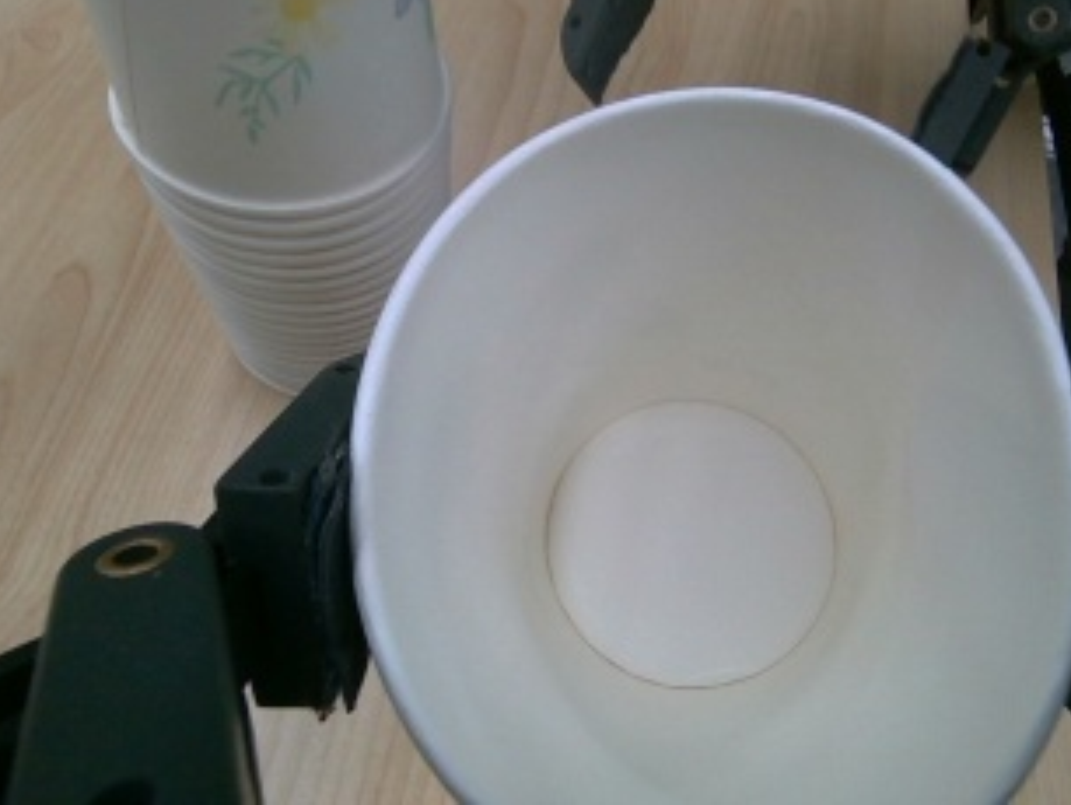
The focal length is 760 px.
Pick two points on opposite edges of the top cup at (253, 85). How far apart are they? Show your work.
Actual size ≈ 6.2 cm
Edge pixels: (113, 85), (442, 85)
Size in the image = 442 − 113 = 329 px
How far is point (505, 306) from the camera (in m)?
0.091
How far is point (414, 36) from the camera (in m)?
0.149
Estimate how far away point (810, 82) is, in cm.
33.9
